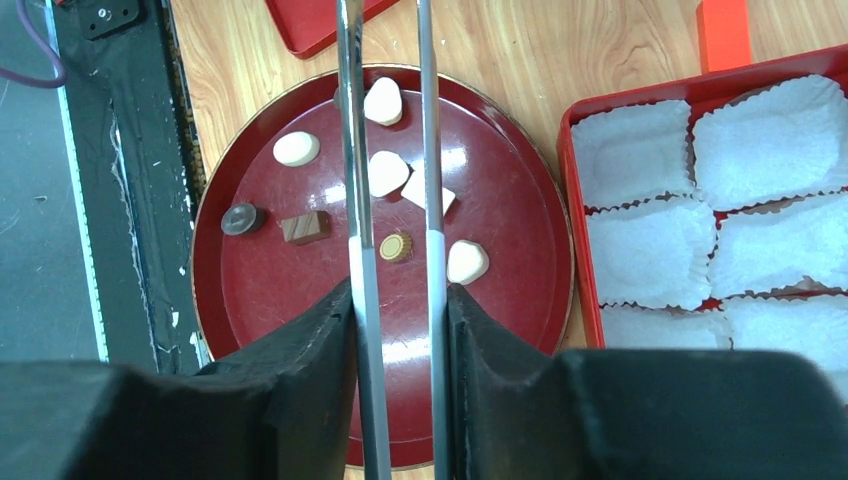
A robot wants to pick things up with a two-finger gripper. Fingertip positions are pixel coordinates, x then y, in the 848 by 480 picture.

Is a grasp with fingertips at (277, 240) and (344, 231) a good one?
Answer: Yes

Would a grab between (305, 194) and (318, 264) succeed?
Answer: Yes

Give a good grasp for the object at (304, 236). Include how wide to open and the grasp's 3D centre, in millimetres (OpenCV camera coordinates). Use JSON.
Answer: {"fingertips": [[303, 205], [316, 254]], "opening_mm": 42, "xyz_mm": [-90, -6, 352]}

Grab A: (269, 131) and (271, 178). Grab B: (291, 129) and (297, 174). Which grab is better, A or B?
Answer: B

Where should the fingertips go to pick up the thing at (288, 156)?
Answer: [[298, 127], [300, 175]]

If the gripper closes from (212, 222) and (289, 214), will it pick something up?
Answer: No

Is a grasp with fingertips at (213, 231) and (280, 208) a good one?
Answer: No

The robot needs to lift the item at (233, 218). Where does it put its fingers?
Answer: [[249, 247], [251, 192]]

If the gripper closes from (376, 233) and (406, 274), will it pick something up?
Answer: Yes

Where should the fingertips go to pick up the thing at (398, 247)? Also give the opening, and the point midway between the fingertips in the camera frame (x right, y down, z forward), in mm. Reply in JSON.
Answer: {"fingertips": [[388, 225], [410, 271]], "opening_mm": 40, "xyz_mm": [-16, 8, 333]}

